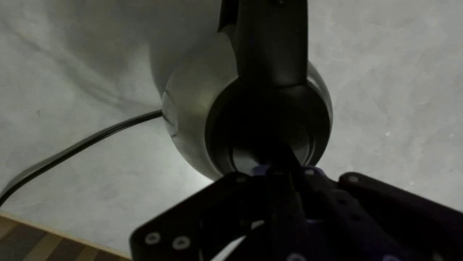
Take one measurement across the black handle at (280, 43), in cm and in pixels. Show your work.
Actual size ≈ 4.4 cm
Edges: (235, 43), (307, 43)
Size in the image = 307 - 235 = 72 px
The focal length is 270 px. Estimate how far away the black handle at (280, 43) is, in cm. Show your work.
Distance = focal length × actual size / size in the image = 270 × 4.4 / 72 = 16.5 cm
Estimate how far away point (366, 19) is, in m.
0.39
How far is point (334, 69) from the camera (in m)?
0.40
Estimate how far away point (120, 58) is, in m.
0.35
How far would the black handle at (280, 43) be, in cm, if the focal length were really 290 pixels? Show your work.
Distance = focal length × actual size / size in the image = 290 × 4.4 / 72 = 17.7 cm
